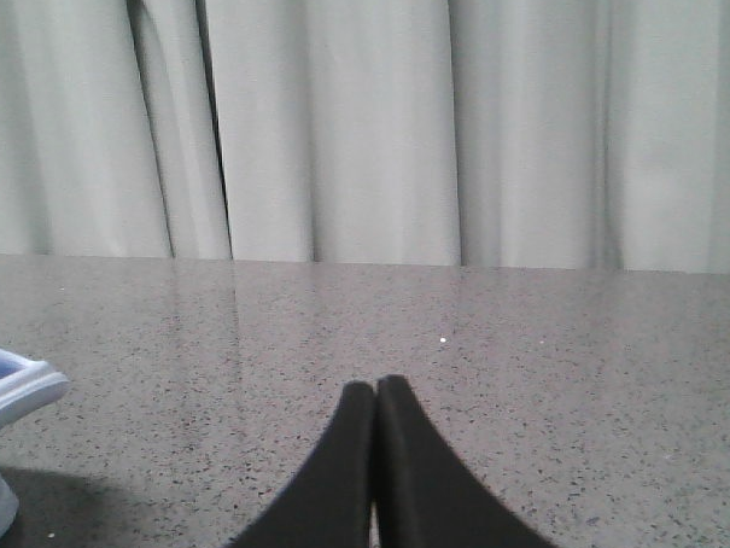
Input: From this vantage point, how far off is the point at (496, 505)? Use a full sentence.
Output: In camera coordinates, the point at (496, 505) has a depth of 72 mm.
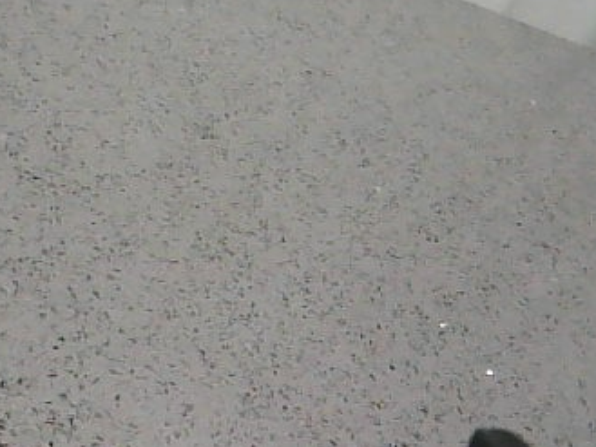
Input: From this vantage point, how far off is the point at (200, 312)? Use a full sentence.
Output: In camera coordinates, the point at (200, 312) has a depth of 335 mm.
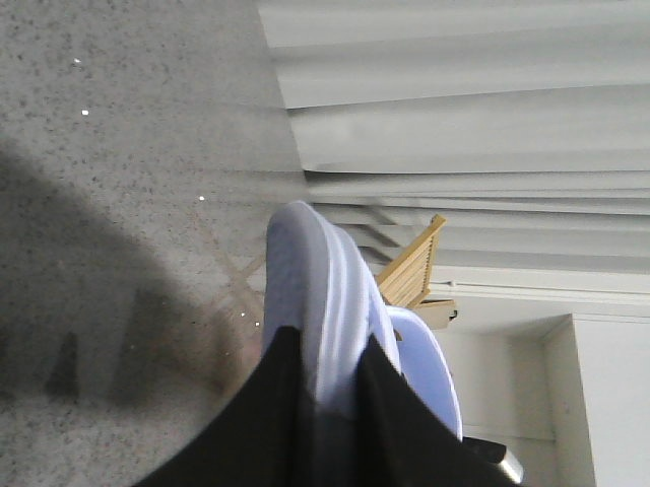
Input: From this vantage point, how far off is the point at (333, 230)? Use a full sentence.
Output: In camera coordinates, the point at (333, 230) has a depth of 122 mm.
